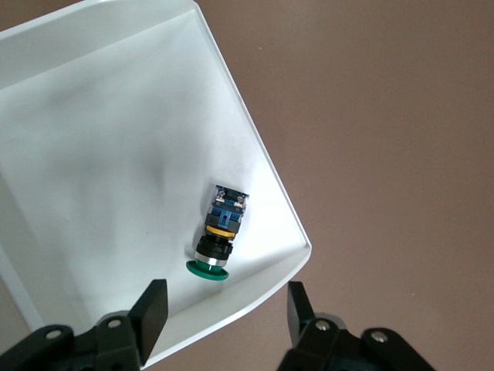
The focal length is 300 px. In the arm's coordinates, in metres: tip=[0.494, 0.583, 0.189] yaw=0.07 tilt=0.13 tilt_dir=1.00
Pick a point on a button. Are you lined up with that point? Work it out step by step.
Button: pixel (220, 232)
Going straight down, the gripper lands at: (226, 251)
Error right in the image ≈ -0.006 m
Error up in the image ≈ 0.018 m
Image right, in the arm's axes = (cos(yaw), sin(yaw)) = (cos(0.07), sin(0.07)) = (0.998, 0.070)
Image up, in the arm's axes = (-sin(yaw), cos(yaw)) = (-0.070, 0.998)
Move = error right · image right + error up · image up = -0.006 · (0.998, 0.070) + 0.018 · (-0.070, 0.998) = (-0.007, 0.018) m
New position = tip + move = (0.494, 0.583) + (-0.007, 0.018) = (0.487, 0.601) m
Length of the move = √((-0.007)² + 0.018²) = 0.019 m
Lined up (within 0.02 m)? 0.019 < 0.02, so yes
